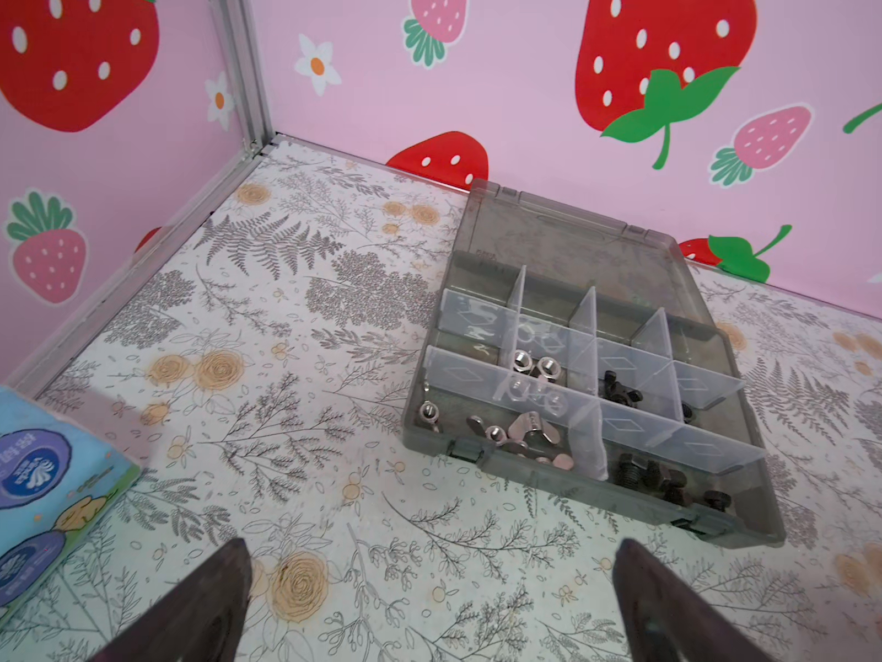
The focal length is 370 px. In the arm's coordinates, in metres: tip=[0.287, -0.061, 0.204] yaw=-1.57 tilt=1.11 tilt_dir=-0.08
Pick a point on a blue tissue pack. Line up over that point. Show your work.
Blue tissue pack: at (20, 479)
Where the gripper would land: (382, 614)
Error right in the picture ≈ -0.212 m
Error up in the picture ≈ 0.056 m
Picture right, in the arm's axes = (cos(yaw), sin(yaw)) = (cos(-1.57), sin(-1.57)) = (0.001, -1.000)
Picture up, in the arm's axes = (-sin(yaw), cos(yaw)) = (1.000, 0.001)
Move = error right × picture right + error up × picture up = -0.212 × (0.001, -1.000) + 0.056 × (1.000, 0.001) = (0.056, 0.212) m
Target = tip + move = (0.287, -0.061) + (0.056, 0.212) = (0.343, 0.151) m
Length of the move = √(0.056² + 0.212²) = 0.219 m
Lined up before moving (within 0.02 m)? 0.219 ≥ 0.02, so no
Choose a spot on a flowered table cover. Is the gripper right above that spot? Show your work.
Flowered table cover: at (245, 375)
Where the gripper would land: (382, 614)
Error right in the picture ≈ -0.135 m
Error up in the picture ≈ 0.165 m
Picture right, in the arm's axes = (cos(yaw), sin(yaw)) = (cos(-1.57), sin(-1.57)) = (0.001, -1.000)
Picture up, in the arm's axes = (-sin(yaw), cos(yaw)) = (1.000, 0.001)
Move = error right × picture right + error up × picture up = -0.135 × (0.001, -1.000) + 0.165 × (1.000, 0.001) = (0.165, 0.135) m
Target = tip + move = (0.287, -0.061) + (0.165, 0.135) = (0.452, 0.074) m
Length of the move = √(0.165² + 0.135²) = 0.213 m
Lined up (within 0.02 m)? 0.213 ≥ 0.02, so no
